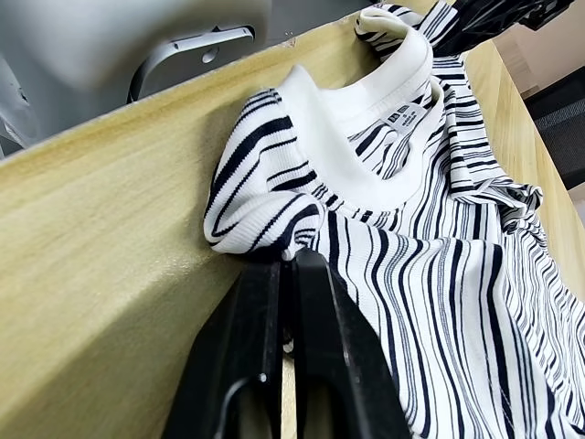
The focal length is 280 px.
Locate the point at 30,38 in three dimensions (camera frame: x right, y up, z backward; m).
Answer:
(-0.074, 0.056, -0.076)

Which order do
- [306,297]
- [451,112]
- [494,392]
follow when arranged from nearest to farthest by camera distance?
1. [306,297]
2. [494,392]
3. [451,112]

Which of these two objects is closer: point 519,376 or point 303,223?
point 303,223

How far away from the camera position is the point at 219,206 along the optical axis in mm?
87

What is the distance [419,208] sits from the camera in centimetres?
16.4

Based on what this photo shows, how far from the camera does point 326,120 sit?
0.119 metres

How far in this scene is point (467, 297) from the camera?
0.470ft

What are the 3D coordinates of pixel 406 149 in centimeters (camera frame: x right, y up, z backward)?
(7.0, 5.3, -17.1)

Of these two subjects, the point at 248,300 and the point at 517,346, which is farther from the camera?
the point at 517,346

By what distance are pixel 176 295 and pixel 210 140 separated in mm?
53

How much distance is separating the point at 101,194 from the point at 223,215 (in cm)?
3.2

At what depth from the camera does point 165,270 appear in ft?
0.258

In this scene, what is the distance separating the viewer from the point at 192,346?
70 mm

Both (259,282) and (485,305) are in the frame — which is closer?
(259,282)

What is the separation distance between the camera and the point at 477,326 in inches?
5.46

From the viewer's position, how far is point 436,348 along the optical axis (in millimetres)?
122

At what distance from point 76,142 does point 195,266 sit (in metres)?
0.045

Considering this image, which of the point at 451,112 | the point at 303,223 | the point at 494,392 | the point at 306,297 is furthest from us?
the point at 451,112

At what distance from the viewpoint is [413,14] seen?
7.76 inches

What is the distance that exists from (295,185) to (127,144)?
0.055 metres

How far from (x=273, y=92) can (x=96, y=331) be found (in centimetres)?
9.7

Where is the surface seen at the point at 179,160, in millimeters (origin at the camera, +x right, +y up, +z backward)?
(-36, 24, -88)

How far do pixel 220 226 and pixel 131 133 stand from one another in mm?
38
